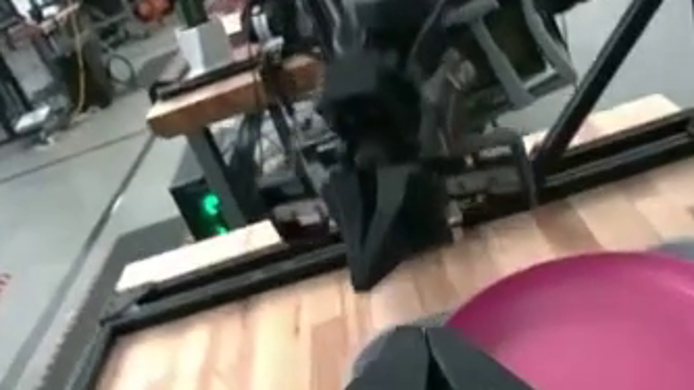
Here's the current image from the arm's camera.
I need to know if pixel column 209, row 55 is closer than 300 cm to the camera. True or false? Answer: True.
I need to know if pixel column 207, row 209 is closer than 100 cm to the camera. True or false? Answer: False.
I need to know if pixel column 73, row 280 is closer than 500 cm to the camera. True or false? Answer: True.
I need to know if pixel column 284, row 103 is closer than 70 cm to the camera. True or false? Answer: False.
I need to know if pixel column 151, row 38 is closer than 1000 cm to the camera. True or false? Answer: True.
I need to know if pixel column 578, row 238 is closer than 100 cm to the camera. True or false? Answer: True.
